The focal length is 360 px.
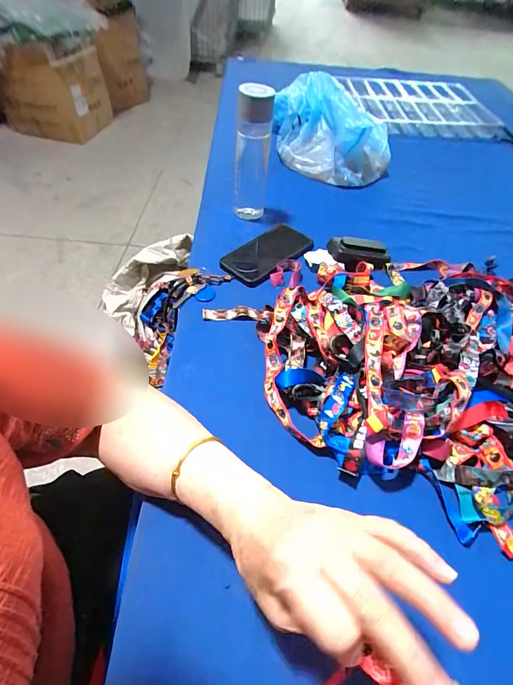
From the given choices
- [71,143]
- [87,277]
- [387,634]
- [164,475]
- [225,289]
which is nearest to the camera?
[387,634]

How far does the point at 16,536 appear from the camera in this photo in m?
0.24

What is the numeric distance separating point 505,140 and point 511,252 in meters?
0.51

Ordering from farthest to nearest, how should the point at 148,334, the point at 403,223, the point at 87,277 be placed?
the point at 87,277, the point at 148,334, the point at 403,223

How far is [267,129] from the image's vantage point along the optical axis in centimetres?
59.4

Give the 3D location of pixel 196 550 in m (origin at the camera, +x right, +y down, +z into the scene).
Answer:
(-0.057, 0.197, 0.333)

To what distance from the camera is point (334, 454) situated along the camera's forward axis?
1.278ft

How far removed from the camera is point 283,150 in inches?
33.00

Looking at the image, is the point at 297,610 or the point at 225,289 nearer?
the point at 297,610

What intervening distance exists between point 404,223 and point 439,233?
7.2 centimetres

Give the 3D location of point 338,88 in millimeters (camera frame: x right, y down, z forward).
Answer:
(182, -564, 822)

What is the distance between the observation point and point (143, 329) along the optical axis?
3.524ft

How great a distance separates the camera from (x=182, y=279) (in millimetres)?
574

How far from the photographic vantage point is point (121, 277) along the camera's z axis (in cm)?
112.6

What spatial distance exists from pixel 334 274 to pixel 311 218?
1.113ft

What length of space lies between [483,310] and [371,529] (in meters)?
0.43

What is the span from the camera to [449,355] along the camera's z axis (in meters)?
0.44

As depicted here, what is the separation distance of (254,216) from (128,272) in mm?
588

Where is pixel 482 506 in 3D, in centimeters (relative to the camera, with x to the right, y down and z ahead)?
(22.9, 16.7, 36.0)

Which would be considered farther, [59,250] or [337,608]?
[59,250]

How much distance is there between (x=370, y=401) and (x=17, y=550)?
335 millimetres

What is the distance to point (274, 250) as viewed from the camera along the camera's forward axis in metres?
0.66

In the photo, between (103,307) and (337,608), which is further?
(103,307)
